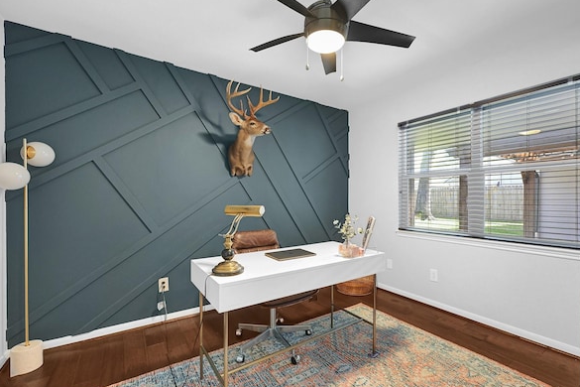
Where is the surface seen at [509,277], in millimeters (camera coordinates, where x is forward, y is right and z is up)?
(2502, 2041, -780)

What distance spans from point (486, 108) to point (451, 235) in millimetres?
1366

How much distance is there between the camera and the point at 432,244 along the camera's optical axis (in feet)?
10.3

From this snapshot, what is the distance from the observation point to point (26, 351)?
1.96 metres

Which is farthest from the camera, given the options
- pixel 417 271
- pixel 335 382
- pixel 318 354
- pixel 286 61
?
pixel 417 271

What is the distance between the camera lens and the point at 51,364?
2.06 m

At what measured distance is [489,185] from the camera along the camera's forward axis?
275 centimetres

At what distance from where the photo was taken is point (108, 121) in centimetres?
254

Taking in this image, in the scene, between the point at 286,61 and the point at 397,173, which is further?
the point at 397,173

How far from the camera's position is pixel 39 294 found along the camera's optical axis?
2250 millimetres

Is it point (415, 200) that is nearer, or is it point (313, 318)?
point (313, 318)

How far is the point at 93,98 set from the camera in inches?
97.2

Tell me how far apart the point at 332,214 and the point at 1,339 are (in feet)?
11.5

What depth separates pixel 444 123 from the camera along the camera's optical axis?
3.13 meters

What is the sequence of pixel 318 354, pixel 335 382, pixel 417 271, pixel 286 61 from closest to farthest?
pixel 335 382 < pixel 318 354 < pixel 286 61 < pixel 417 271

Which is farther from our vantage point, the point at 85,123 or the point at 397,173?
the point at 397,173

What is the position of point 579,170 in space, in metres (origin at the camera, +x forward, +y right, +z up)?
(2.18, 2.35, 0.19)

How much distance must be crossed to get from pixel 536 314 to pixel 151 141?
384 centimetres

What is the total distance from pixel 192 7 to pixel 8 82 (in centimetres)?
153

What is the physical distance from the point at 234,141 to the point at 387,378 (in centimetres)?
264

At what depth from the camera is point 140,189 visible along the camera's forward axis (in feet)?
8.76

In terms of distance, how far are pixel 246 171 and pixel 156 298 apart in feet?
5.20

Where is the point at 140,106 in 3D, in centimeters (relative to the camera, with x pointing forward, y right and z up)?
(269, -142, 82)
